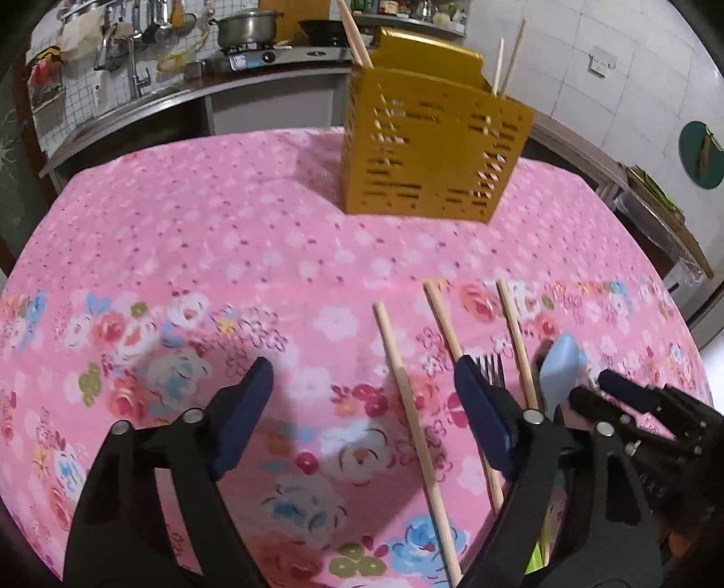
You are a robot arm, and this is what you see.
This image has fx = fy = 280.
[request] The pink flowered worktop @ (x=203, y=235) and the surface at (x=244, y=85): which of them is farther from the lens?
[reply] The surface at (x=244, y=85).
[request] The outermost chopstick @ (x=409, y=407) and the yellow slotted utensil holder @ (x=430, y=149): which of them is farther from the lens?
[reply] The yellow slotted utensil holder.
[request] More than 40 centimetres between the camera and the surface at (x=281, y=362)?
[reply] No.
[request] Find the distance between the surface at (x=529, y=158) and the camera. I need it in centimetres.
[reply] Roughly 88.2 centimetres.
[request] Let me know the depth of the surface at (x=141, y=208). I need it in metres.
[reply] Roughly 0.216 metres.
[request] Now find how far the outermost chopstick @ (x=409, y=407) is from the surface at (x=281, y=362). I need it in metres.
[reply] Roughly 0.076 metres.
